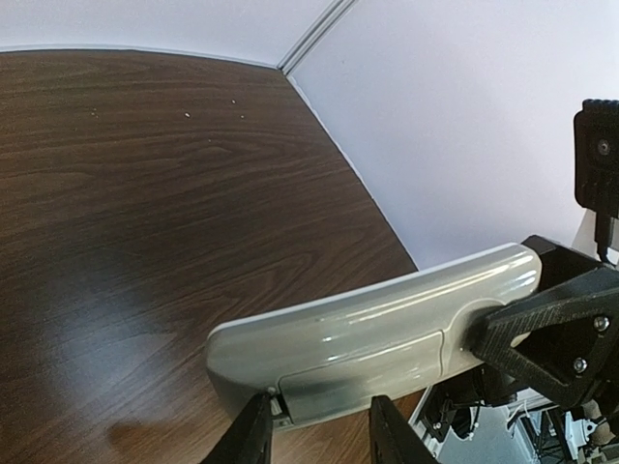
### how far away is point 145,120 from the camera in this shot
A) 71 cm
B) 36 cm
B)

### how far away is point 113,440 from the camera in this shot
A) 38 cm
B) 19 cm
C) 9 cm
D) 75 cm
B)

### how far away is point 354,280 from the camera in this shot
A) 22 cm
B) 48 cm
B)

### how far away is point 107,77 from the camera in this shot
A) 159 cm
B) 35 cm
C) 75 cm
B)

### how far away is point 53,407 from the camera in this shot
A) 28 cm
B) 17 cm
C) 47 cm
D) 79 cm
B)

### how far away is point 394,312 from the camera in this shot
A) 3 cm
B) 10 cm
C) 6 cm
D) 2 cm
B)

